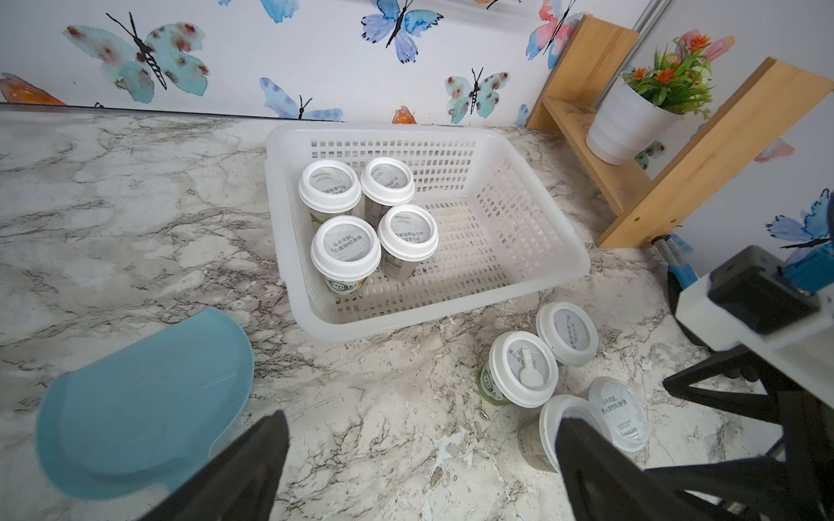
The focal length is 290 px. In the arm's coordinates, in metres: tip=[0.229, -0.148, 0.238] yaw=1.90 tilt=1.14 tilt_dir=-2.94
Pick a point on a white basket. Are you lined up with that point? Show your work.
White basket: pixel (520, 235)
Spot straight below the gripper: (356, 479)
Gap right in the picture ≈ 0.192 m
Gap up in the picture ≈ 0.271 m
Picture right, in the arm's axes = (cos(yaw), sin(yaw)) = (cos(1.90), sin(1.90)) = (-0.323, 0.946)
Picture up, in the arm's axes = (-sin(yaw), cos(yaw)) = (-0.946, -0.323)
Move = gap right × picture right + gap up × picture up = 0.192 × (-0.323, 0.946) + 0.271 × (-0.946, -0.323) = (-0.318, 0.094) m
Target = tip + move = (0.229, -0.148) + (-0.318, 0.094) = (-0.089, -0.054) m
Distance to move = √((-0.318)² + 0.094²) = 0.332 m
Lined up (within 0.02 m)? 0.332 ≥ 0.02, so no
